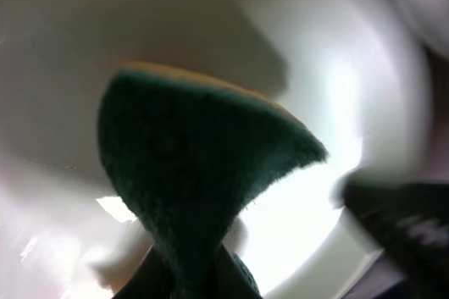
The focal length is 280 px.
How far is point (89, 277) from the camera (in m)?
0.117
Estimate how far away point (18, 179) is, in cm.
9.1
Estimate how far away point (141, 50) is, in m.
0.084
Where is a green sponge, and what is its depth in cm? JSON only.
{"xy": [200, 142], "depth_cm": 7.0}
